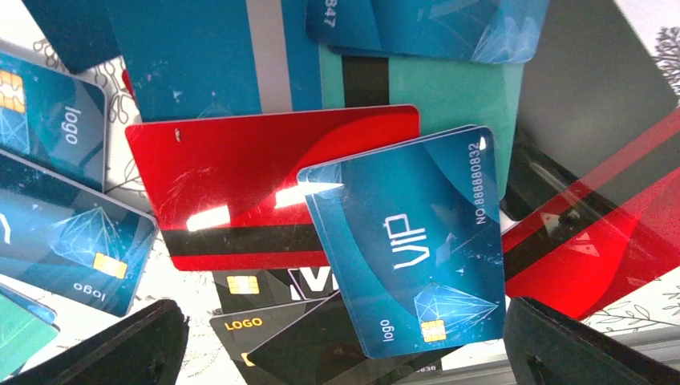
<question>If this photo were flipped upside down, would the blue VIP card located at column 483, row 31 appear below the blue credit card located at column 402, row 200?</question>
<answer>Yes</answer>
<question>If the image is covered over from the top downward, is the blue credit card located at column 402, row 200 hidden before the blue VIP card located at column 483, row 31?</question>
<answer>No</answer>
